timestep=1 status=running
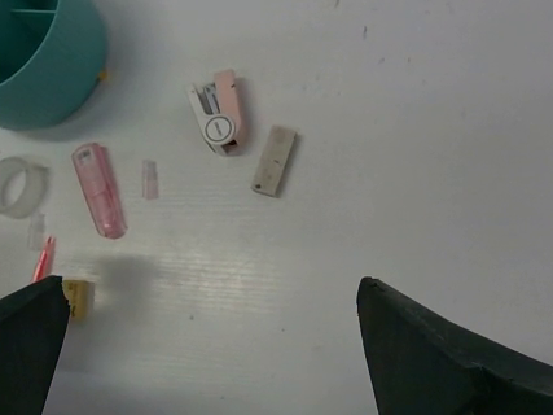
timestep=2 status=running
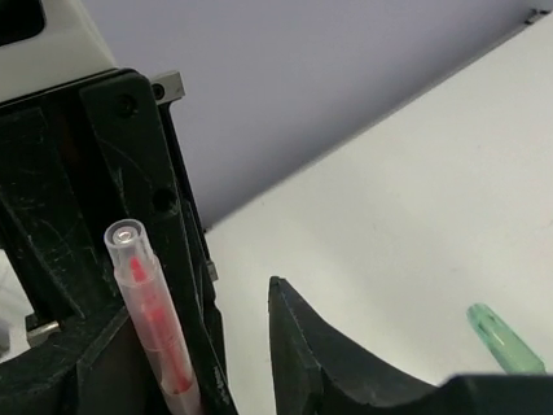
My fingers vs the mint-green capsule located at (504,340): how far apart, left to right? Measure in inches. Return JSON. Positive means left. {"left_in": -9.6}
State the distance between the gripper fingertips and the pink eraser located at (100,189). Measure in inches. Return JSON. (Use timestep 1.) {"answer_in": 11.8}
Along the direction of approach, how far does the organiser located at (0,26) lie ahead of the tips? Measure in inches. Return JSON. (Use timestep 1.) {"answer_in": 10.9}
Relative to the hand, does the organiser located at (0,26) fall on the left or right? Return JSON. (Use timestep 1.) {"answer": "left"}
